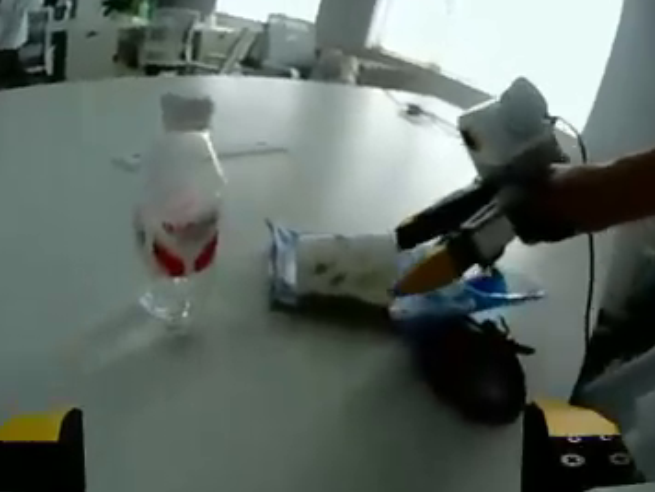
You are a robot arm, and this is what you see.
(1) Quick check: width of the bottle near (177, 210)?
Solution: 2.1 inches
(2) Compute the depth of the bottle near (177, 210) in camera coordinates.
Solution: 8.8 inches
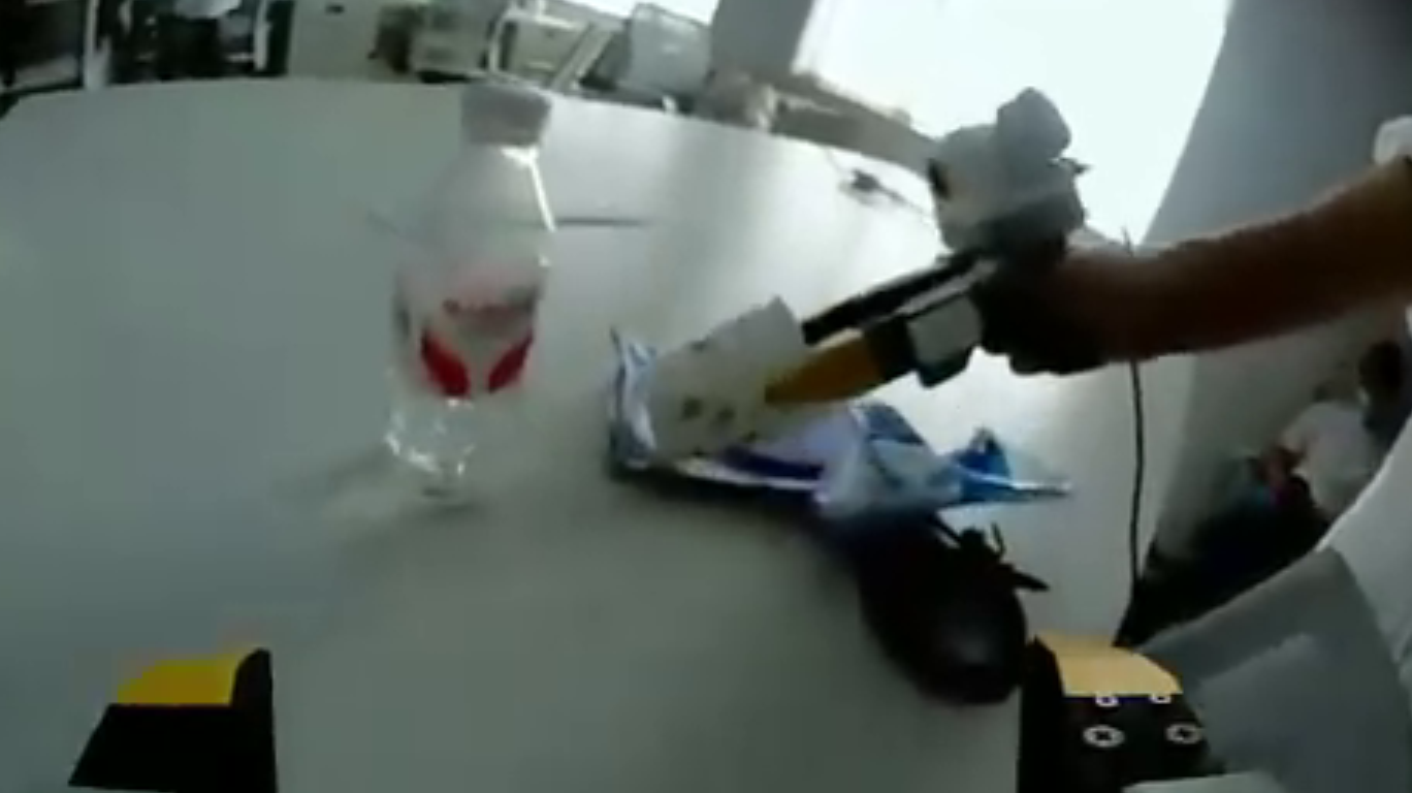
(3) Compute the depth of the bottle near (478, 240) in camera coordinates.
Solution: 8.6 inches
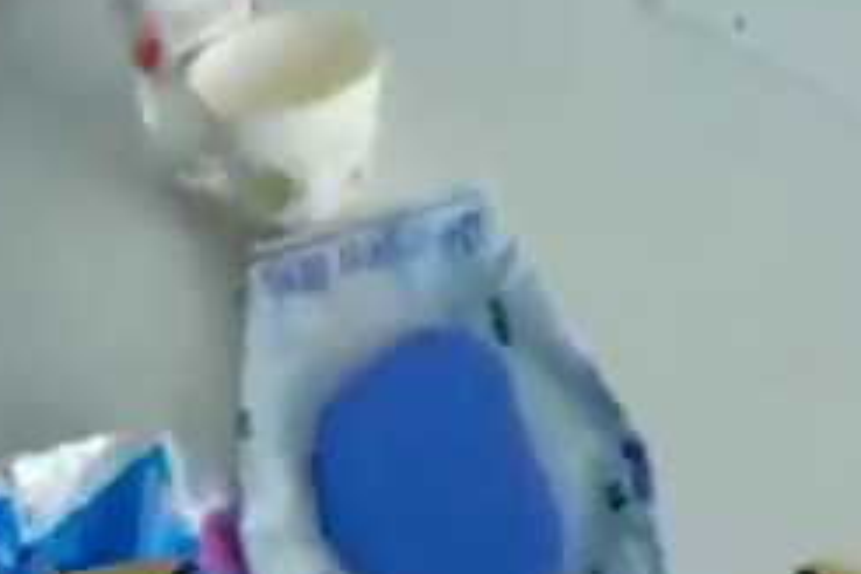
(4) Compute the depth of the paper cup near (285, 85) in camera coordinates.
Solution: 10.8 inches
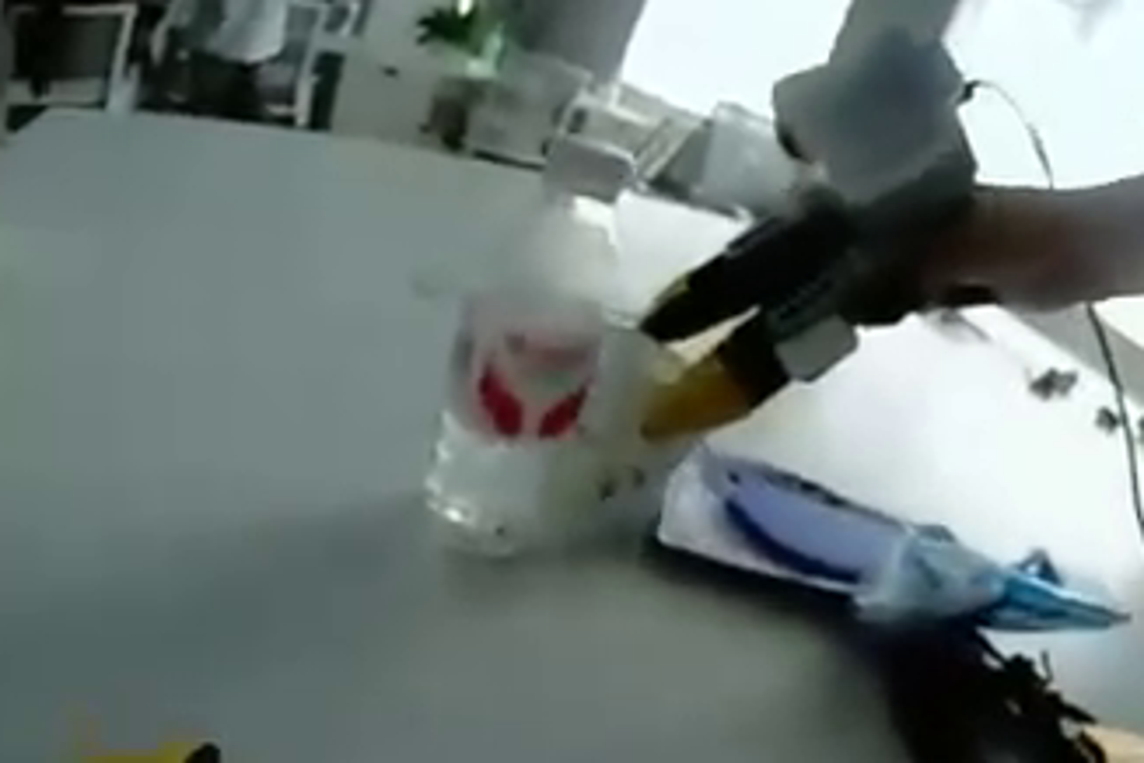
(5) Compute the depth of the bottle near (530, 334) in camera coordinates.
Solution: 10.6 inches
